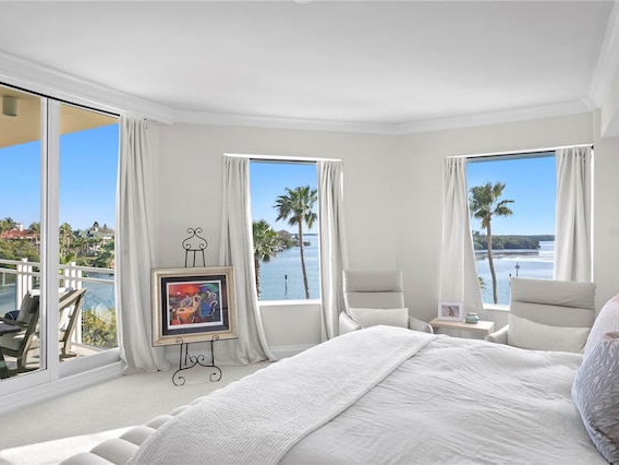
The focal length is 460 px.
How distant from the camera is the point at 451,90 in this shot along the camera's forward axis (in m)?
4.11

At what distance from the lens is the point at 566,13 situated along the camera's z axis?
2.70 meters

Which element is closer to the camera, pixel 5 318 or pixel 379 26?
pixel 379 26

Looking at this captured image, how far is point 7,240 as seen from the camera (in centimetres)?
347

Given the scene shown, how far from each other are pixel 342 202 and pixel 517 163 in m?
1.93

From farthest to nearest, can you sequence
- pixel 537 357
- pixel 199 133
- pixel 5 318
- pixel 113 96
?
pixel 199 133, pixel 113 96, pixel 5 318, pixel 537 357

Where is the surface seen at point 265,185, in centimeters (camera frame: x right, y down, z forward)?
(-51, -55, 532)

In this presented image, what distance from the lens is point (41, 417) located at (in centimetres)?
331

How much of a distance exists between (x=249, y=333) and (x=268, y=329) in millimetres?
252

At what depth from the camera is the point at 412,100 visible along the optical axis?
14.6 ft

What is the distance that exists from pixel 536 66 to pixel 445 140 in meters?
1.71

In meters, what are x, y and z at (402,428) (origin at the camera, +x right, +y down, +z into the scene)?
(0.32, 0.68, 1.61)

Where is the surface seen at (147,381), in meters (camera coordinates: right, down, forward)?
(-1.47, 1.35, 4.17)

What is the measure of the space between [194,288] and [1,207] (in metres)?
1.74

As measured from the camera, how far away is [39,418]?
10.8ft

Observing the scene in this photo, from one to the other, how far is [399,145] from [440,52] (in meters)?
2.25

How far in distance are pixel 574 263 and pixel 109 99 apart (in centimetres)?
461

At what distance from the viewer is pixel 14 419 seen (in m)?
3.26

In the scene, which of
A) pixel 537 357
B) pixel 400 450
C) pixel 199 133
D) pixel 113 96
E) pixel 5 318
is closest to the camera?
pixel 400 450

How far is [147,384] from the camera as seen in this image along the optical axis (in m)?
4.08

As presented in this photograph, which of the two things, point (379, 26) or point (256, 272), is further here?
point (256, 272)

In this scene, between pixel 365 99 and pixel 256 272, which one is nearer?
pixel 365 99

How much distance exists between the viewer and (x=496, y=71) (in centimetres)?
366
